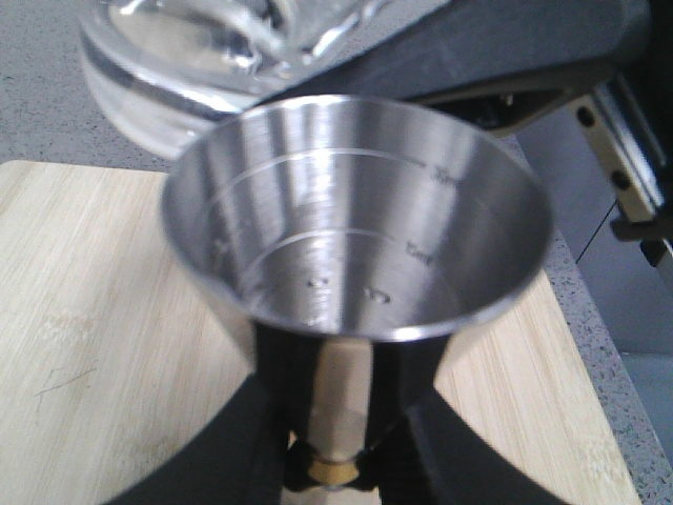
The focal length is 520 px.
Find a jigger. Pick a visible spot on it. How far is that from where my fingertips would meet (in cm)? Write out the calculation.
Where the fingertips would meet: pixel (335, 378), depth ≈ 11.6 cm
Jigger: pixel (351, 231), depth ≈ 10.7 cm
Forward = object depth − fingertip depth = 10.7 − 11.6 = -0.9 cm
Right of the fingertips ≈ 0.3 cm
Down from the fingertips ≈ -3.3 cm
Straight-line distance = √(forward² + right² + down²) = √((-0.9)² + 0.3² + (-3.3)²) = 3.4 cm
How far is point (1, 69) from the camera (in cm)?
37.0
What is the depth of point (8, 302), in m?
0.21
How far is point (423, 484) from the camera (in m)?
0.07
